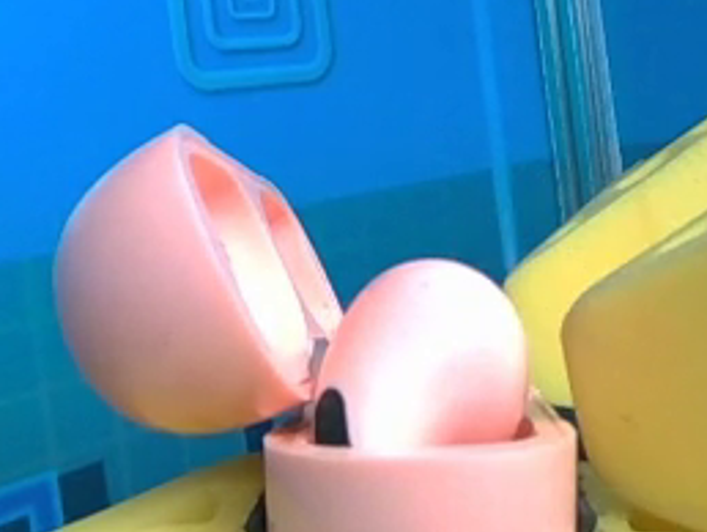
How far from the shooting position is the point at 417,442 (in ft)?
0.230

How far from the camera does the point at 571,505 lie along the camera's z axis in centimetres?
7.1

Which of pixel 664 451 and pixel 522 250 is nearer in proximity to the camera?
pixel 664 451

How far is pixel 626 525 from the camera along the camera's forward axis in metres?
0.082

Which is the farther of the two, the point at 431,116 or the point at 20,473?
the point at 431,116

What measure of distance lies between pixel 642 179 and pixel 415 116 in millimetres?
596

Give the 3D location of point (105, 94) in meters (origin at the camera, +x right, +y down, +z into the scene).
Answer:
(-0.132, -0.092, 0.571)

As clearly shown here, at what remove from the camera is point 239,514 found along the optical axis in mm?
81

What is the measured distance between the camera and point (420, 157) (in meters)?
0.722

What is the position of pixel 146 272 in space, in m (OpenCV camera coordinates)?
(-0.012, 0.000, 0.066)

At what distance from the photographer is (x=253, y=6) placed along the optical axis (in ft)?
2.069

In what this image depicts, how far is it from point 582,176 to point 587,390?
2.425ft

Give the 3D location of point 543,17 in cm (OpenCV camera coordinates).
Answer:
(14.4, -18.7, 78.7)

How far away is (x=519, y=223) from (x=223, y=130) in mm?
263

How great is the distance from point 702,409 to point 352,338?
0.023m

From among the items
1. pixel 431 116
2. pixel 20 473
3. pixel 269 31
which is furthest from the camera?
pixel 431 116

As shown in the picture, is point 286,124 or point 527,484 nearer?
point 527,484

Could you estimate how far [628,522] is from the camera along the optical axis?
0.083 m

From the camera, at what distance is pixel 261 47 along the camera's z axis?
25.04 inches

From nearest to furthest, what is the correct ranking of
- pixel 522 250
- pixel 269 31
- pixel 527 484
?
pixel 527 484 < pixel 269 31 < pixel 522 250

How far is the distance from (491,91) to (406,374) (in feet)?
2.343

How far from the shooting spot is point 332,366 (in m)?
0.073
